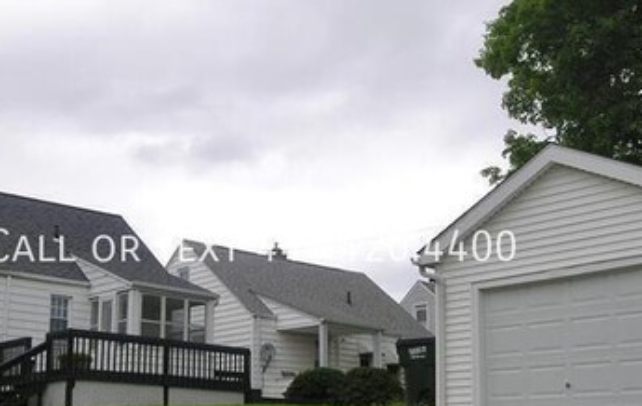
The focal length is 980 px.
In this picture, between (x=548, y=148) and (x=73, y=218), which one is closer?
(x=548, y=148)

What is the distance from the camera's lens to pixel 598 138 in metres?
19.0

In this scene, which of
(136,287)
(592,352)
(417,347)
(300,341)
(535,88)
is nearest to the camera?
(592,352)

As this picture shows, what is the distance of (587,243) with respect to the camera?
1312 centimetres

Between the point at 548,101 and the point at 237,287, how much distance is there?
15331mm

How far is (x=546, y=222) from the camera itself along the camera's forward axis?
1360 cm

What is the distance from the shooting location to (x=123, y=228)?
2889cm

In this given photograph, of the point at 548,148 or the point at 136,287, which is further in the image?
the point at 136,287

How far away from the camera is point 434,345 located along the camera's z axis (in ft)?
50.4

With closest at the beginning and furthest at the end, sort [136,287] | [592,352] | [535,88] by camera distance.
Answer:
[592,352], [535,88], [136,287]

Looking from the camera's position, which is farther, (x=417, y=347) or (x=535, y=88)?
(x=535, y=88)

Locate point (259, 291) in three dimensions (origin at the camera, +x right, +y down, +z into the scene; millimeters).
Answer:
(-2058, 2959, 32593)

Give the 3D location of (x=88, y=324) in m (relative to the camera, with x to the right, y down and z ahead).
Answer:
(-6.03, 3.16, 24.94)

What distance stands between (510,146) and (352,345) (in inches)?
547

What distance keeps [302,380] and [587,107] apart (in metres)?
11.6

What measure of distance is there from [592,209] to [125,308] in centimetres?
1417

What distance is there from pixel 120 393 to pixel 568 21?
11.5 m

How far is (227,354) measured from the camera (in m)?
22.8

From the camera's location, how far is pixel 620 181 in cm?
1290

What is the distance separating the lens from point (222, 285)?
106ft

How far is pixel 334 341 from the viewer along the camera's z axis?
107ft

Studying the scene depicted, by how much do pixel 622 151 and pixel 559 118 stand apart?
55.9 inches

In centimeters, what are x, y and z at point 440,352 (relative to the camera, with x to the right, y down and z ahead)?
(171, 216, 1419)
